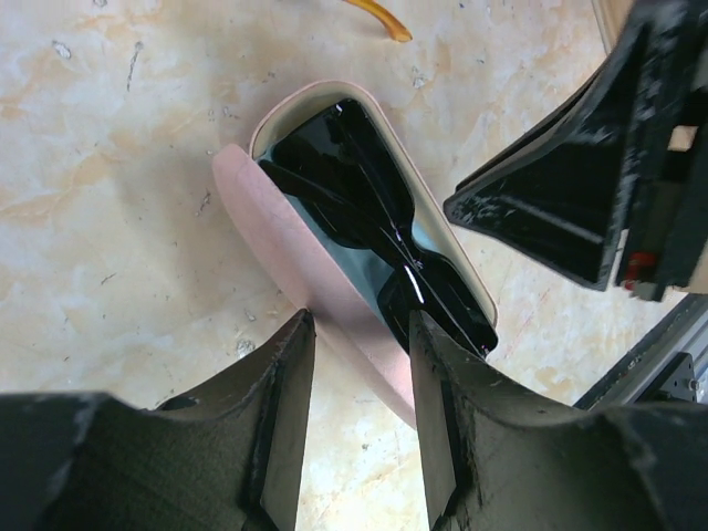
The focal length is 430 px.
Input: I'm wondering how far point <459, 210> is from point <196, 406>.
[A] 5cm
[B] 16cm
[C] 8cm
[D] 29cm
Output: B
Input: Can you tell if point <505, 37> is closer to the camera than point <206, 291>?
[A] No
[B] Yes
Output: A
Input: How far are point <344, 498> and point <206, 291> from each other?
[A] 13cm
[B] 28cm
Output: A
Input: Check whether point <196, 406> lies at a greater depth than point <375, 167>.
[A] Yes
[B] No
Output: B
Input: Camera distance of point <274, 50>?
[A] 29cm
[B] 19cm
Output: B
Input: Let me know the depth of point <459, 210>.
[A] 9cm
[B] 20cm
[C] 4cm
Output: B
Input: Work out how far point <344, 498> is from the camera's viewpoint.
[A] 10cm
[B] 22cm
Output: B
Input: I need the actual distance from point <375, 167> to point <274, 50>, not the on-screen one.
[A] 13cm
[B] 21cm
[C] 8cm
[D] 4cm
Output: C
